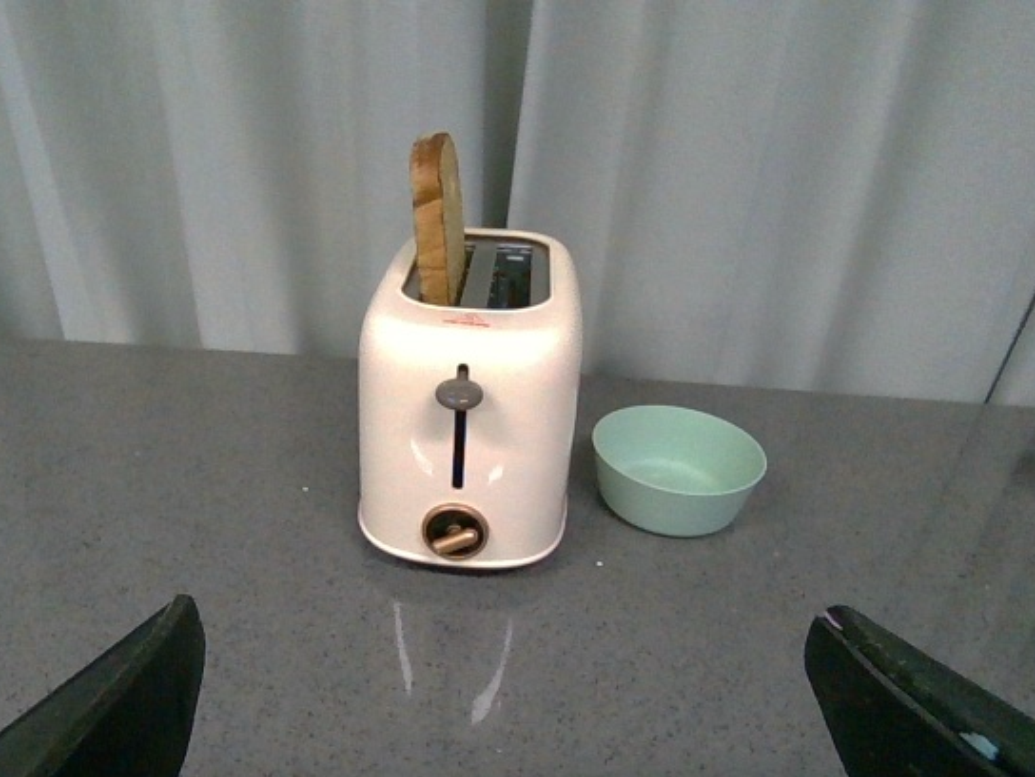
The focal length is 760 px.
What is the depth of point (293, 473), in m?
0.58
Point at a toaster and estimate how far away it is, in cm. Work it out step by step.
Location: (467, 385)
Opposite edges: (360, 395), (575, 402)
Apparent span = sqrt((575 - 360)^2 + (402 - 395)^2) = 215 px
Real span: about 11.9 cm
Distance from the camera = focal length * real span / apparent span = 760 * 11.9 / 215 = 42.1 cm
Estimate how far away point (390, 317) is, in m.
0.41
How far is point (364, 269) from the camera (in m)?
0.70
